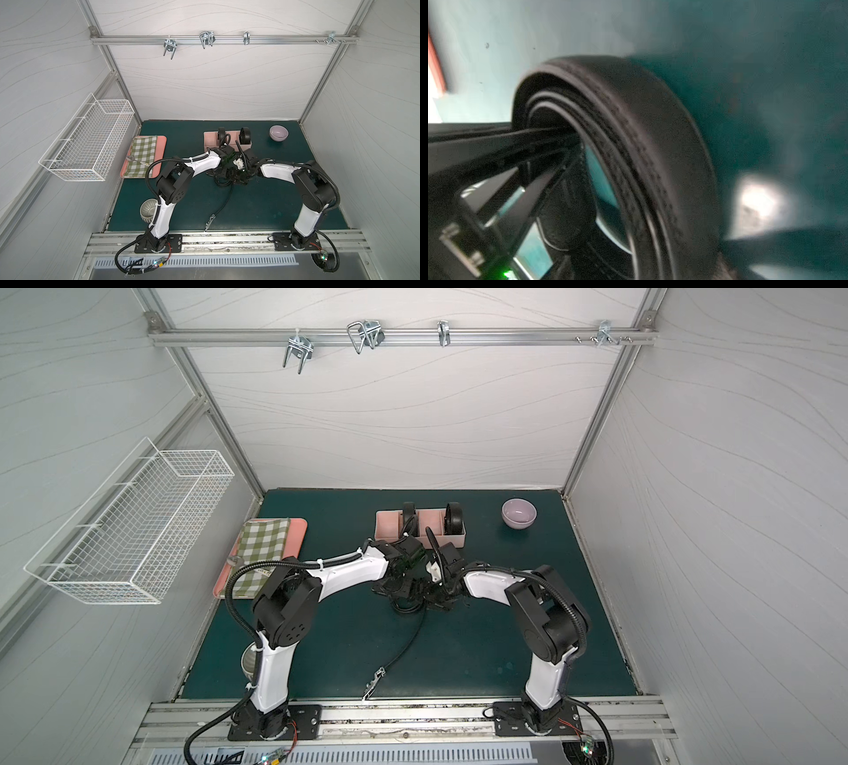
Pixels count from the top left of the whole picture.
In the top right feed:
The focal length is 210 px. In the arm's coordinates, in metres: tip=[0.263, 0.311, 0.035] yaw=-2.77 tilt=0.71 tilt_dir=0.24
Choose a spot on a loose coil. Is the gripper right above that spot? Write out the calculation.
Loose coil: at (656, 146)
Going straight down, the gripper lands at: (669, 233)
Offset right in the picture: about 0.009 m (measured in the arm's xy plane; from this camera angle, the point appears left of the landing spot)
Offset up in the picture: about 0.059 m
Picture right, in the arm's axes = (cos(yaw), sin(yaw)) = (cos(-2.77), sin(-2.77)) = (-0.932, -0.363)
Picture up, in the arm's axes = (-sin(yaw), cos(yaw)) = (0.363, -0.932)
Move = offset right * picture right + offset up * picture up = 0.009 * (-0.932, -0.363) + 0.059 * (0.363, -0.932) = (0.013, -0.058) m
New position = tip + move = (0.263, 0.311) + (0.013, -0.058) = (0.276, 0.253) m
Length of the move = sqrt(0.013^2 + (-0.058)^2) = 0.059 m
Lined up (within 0.02 m)? 0.059 >= 0.02, so no
